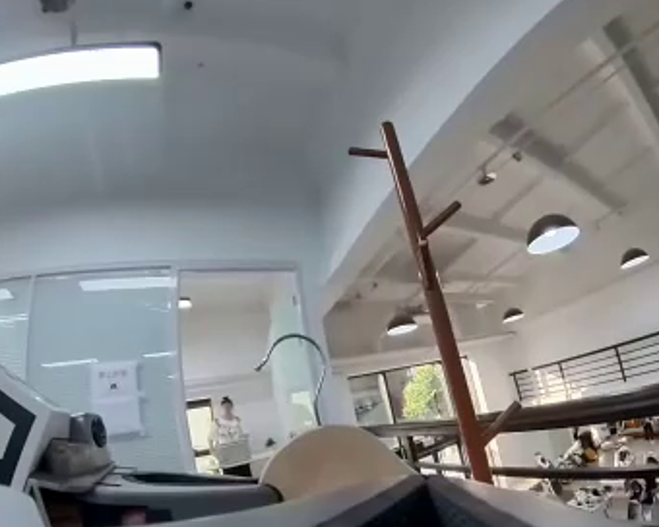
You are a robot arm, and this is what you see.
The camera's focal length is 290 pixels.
### Where in the image do you see the coat rack, and how far from the camera (in m)?
(437, 310), 0.5 m

